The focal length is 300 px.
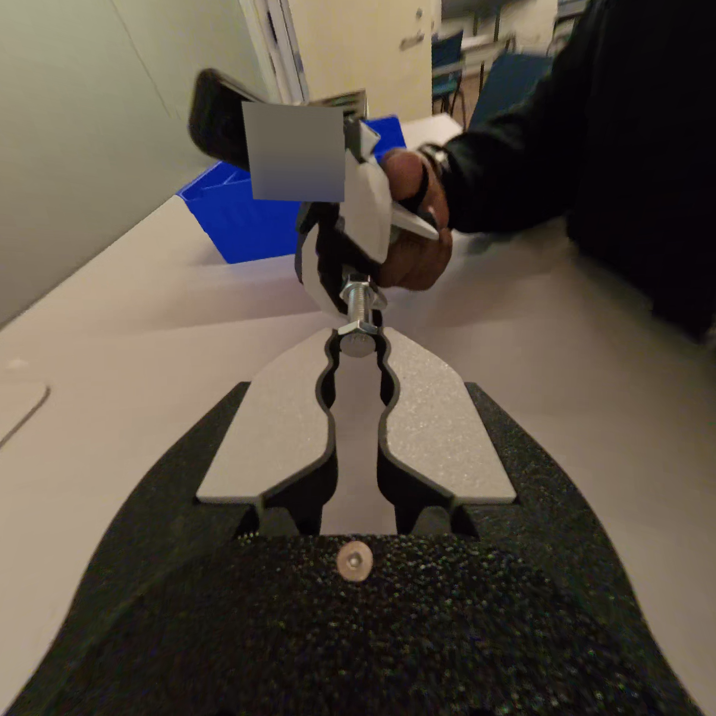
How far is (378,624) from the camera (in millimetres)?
43

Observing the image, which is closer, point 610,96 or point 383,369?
point 383,369

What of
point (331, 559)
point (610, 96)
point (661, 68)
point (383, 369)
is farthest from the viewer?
point (610, 96)

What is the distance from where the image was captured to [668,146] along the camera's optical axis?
0.614ft

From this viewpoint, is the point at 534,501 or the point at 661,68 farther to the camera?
the point at 661,68

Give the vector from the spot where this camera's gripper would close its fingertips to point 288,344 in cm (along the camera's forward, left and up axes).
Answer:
(14.4, 6.6, 0.4)

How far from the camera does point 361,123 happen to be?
16.7 centimetres

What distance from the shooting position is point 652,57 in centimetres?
18.7

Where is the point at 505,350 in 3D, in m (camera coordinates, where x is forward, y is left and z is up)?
(0.236, -0.116, 0.006)

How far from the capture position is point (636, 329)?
0.228 metres

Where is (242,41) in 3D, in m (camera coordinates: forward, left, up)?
(1.343, 0.518, 1.413)

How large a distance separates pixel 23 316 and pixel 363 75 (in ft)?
8.733

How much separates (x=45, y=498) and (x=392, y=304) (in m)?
0.313

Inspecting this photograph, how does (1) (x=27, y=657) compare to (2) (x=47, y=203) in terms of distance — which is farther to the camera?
(2) (x=47, y=203)

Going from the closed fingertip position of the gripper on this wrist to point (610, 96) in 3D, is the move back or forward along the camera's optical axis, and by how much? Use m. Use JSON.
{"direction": "forward", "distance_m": 0.079}

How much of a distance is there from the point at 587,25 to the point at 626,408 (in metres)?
0.316

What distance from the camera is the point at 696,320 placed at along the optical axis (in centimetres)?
20.3

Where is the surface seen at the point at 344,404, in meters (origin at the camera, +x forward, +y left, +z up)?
(0.227, 0.010, -0.035)

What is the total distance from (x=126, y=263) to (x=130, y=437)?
409 mm

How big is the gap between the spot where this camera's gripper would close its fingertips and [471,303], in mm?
179

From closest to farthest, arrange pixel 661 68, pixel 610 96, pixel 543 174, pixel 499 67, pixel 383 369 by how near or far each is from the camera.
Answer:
pixel 383 369, pixel 661 68, pixel 610 96, pixel 543 174, pixel 499 67

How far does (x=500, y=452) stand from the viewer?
74 mm

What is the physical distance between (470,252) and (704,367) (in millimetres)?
218

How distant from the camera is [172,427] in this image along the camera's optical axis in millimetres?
240

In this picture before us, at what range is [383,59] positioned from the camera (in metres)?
2.083

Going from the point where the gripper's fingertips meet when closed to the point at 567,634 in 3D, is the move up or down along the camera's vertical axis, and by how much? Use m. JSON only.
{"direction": "down", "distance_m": 0.049}

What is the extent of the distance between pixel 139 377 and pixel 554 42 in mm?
6935
